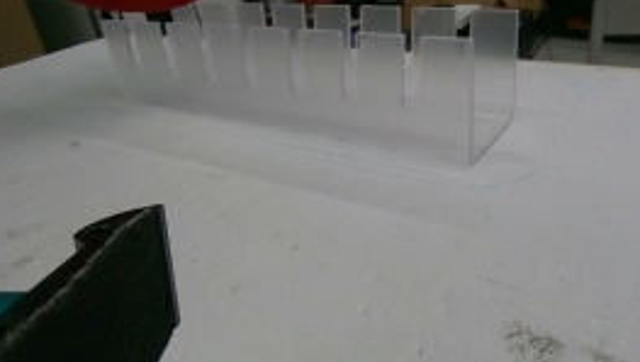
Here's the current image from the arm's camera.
Can the camera see the rack right now? Yes.
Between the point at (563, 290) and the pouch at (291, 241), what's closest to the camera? No pouch in view.
